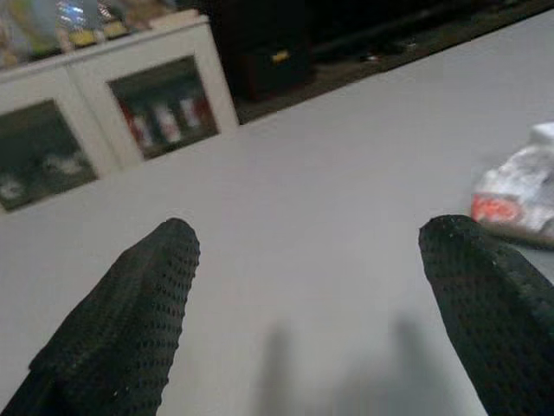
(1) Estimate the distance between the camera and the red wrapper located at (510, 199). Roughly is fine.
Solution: 27 centimeters
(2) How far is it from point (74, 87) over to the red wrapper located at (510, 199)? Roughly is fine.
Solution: 91 centimeters
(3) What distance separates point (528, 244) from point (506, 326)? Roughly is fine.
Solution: 23 centimeters
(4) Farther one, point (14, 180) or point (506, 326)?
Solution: point (14, 180)
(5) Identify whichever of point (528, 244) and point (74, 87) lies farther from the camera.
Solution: point (74, 87)
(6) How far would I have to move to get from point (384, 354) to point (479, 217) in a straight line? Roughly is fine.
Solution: 13 centimeters
